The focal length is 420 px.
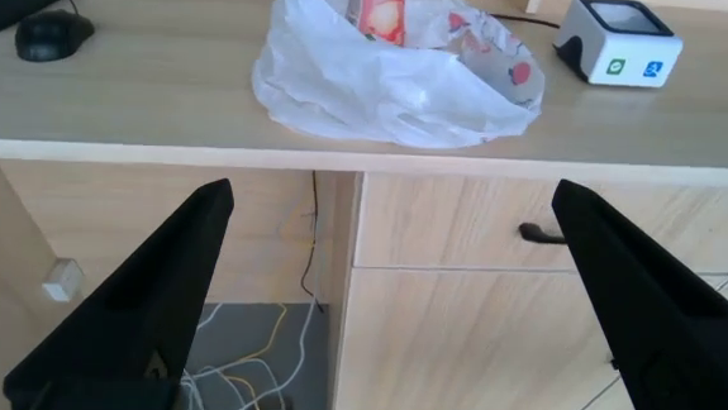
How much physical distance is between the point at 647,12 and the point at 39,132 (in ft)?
2.18

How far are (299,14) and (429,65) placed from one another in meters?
0.11

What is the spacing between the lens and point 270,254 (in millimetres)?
1143

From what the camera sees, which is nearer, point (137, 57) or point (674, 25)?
point (137, 57)

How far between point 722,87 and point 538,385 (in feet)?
1.67

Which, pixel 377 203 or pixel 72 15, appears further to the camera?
pixel 72 15

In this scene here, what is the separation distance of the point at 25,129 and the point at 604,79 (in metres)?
0.58

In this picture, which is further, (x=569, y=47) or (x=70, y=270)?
(x=70, y=270)

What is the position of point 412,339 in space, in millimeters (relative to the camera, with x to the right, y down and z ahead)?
(68, 184, 562)

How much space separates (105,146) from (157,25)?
25.9cm

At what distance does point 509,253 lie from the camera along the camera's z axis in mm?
449

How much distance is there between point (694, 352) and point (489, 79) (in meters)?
0.42

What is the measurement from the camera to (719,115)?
463 millimetres

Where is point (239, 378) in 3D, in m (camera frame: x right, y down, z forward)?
(-0.340, 0.484, 1.149)

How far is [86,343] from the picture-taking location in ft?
0.24

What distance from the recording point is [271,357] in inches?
46.77

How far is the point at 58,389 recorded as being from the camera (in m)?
0.06

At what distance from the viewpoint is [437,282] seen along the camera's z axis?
47.9 centimetres

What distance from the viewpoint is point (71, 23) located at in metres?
0.45

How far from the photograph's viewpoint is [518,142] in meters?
0.38

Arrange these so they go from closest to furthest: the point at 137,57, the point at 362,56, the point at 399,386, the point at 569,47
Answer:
the point at 362,56, the point at 137,57, the point at 569,47, the point at 399,386

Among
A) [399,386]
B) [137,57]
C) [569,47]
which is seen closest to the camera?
[137,57]

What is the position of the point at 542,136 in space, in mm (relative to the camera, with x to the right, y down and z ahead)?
(172, -66, 394)
